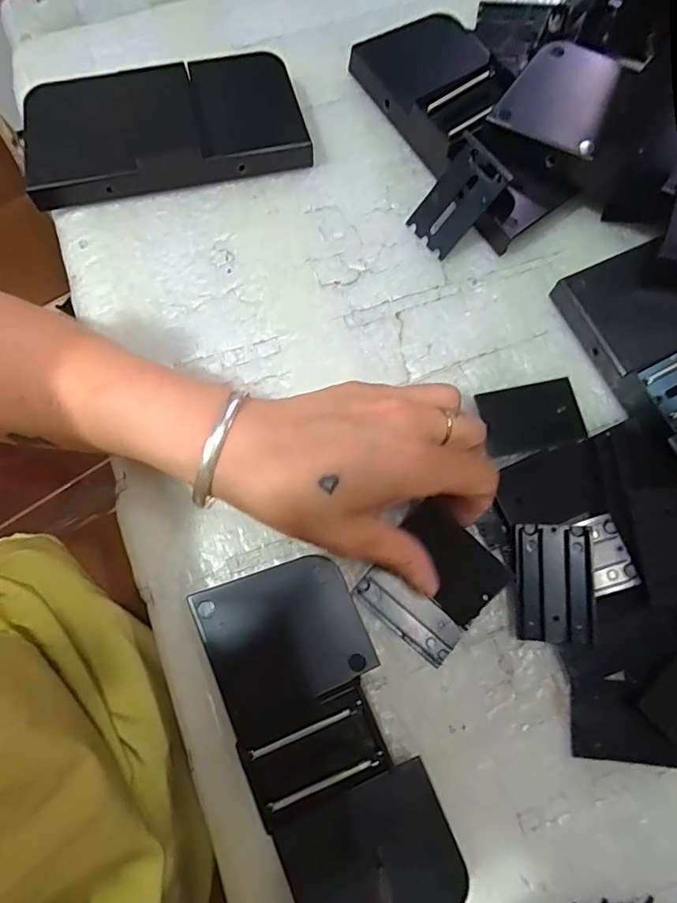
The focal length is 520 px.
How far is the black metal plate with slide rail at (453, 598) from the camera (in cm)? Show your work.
Endpoints: (470, 532), (389, 629)
Physical size ≈ 6.3 cm
Size in the image = √((470 - 389)² + (629 - 532)²) = 126 px
Distance = focal length · physical size / size in the image = 520 · 6.3 / 126 = 26.0 cm
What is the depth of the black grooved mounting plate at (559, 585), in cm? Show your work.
Endpoints: (553, 524), (553, 645)
Physical size ≈ 5.8 cm
Size in the image = 645 - 524 = 121 px
Distance = focal length · physical size / size in the image = 520 · 5.8 / 121 = 24.9 cm
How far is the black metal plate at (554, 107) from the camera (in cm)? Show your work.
Endpoints: (488, 115), (593, 155)
Physical size ≈ 6.5 cm
Size in the image = √((593 - 488)² + (155 - 115)²) = 112 px
Distance = focal length · physical size / size in the image = 520 · 6.5 / 112 = 30.2 cm
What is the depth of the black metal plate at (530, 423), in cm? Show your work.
Endpoints: (486, 427), (579, 408)
Physical size ≈ 5.2 cm
Size in the image = √((579 - 486)² + (427 - 408)²) = 95 px
Distance = focal length · physical size / size in the image = 520 · 5.2 / 95 = 28.5 cm
